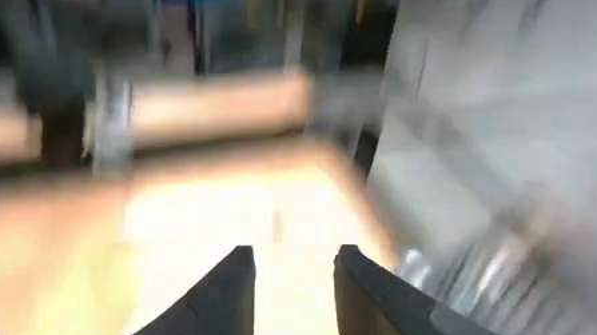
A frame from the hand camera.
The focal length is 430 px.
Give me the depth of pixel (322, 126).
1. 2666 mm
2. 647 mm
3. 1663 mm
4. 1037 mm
2

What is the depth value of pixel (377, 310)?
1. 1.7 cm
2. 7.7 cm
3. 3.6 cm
2

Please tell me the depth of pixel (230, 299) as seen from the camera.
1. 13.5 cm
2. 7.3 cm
2

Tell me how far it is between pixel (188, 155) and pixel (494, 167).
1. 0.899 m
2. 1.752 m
2

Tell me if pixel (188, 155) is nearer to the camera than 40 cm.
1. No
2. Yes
1

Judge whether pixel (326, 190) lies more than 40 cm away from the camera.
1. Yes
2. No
1

